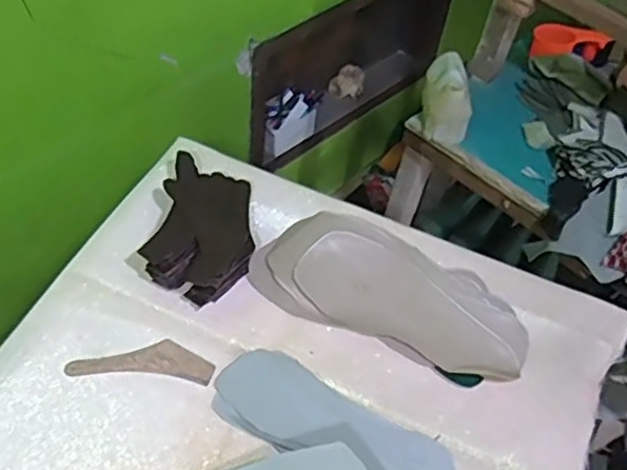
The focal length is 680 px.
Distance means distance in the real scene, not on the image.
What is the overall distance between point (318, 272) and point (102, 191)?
1.822 feet

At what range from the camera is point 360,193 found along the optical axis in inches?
72.19

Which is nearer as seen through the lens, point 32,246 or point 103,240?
point 103,240

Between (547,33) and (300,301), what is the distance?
77.0 centimetres

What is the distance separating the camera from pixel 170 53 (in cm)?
110.9

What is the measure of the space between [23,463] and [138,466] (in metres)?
0.11

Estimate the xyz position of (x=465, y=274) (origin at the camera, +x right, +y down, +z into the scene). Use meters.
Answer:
(0.175, 0.046, 0.792)

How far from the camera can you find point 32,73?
3.121 ft

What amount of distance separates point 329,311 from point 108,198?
586 millimetres

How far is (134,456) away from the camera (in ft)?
2.19

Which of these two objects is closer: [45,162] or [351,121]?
[45,162]

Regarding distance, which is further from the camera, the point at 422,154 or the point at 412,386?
the point at 422,154

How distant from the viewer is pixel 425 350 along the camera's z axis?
29.79 inches

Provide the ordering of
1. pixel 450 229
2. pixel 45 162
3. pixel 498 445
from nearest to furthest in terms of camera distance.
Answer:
pixel 498 445 < pixel 45 162 < pixel 450 229

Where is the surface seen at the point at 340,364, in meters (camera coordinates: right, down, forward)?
(0.029, 0.140, 0.740)

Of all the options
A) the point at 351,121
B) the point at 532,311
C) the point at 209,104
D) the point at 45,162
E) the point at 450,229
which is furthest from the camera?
the point at 351,121

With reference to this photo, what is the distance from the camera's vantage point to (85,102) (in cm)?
102.9

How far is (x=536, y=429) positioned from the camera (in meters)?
0.72

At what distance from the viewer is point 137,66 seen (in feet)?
3.52

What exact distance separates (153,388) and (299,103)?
34.80 inches

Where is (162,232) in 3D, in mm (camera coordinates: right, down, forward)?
(-168, -3, 758)

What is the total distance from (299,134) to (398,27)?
38.1 cm

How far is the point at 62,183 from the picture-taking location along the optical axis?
3.699 feet
